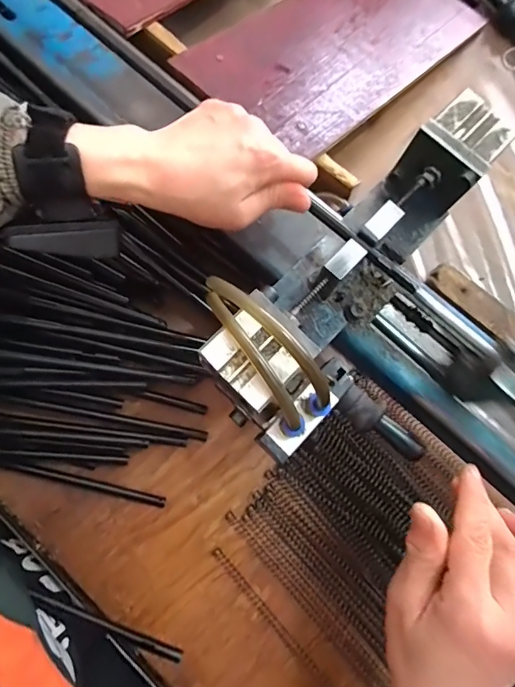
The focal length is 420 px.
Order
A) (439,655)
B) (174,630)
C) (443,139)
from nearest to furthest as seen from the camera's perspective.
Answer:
(439,655)
(443,139)
(174,630)

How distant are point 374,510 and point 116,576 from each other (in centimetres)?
22.9

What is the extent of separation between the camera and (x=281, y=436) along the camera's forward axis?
0.279 m

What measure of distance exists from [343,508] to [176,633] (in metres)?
0.173

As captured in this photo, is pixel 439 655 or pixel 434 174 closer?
pixel 439 655

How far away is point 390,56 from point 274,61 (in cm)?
13.4

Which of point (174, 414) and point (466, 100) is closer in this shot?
point (466, 100)

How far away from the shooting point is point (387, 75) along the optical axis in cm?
42.9

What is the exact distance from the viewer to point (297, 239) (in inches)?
13.97

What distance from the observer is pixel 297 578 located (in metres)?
0.378

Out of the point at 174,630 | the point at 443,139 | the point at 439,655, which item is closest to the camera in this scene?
the point at 439,655

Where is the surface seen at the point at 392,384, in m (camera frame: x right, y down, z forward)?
(0.105, 0.031, 0.338)

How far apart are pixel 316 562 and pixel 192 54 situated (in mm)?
480

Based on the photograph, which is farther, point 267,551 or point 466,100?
point 267,551

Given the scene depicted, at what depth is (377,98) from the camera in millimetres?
418

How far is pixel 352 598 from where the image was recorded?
0.375 meters

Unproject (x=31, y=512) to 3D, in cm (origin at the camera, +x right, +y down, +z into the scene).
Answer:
(-20.0, 14.9, 37.7)

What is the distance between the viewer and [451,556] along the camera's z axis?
0.843 feet

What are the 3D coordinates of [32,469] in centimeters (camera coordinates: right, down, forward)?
(-20.0, 11.1, 37.5)

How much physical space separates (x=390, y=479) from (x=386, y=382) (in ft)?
0.316

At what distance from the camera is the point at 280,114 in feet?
1.259

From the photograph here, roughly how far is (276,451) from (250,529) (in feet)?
0.468

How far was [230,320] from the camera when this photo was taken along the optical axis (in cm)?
25.6
